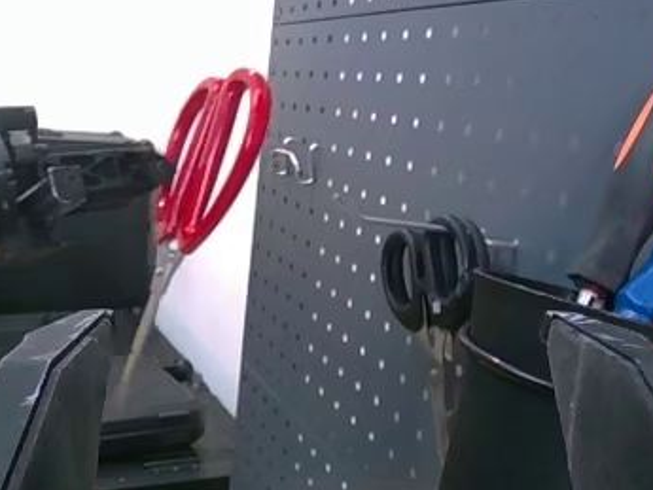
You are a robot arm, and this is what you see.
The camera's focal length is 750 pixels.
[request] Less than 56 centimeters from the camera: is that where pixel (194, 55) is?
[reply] no
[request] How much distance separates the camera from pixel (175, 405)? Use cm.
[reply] 97.8 centimeters
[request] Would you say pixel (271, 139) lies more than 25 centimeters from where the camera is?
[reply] yes
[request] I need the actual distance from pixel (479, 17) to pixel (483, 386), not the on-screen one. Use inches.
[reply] 9.3 inches
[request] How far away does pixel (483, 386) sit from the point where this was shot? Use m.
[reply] 0.211 meters
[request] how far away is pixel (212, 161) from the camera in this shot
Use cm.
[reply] 35.1 centimeters
